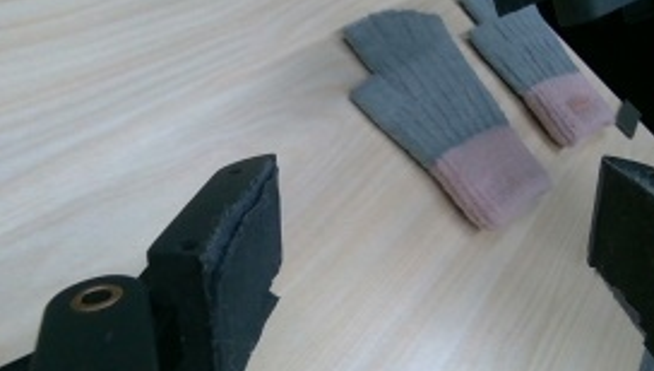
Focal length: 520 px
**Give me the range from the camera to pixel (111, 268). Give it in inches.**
8.5 in

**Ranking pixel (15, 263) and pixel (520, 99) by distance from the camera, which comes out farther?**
Pixel (520, 99)

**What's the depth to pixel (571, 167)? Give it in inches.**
14.3 in

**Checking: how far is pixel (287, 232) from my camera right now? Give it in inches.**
9.9 in

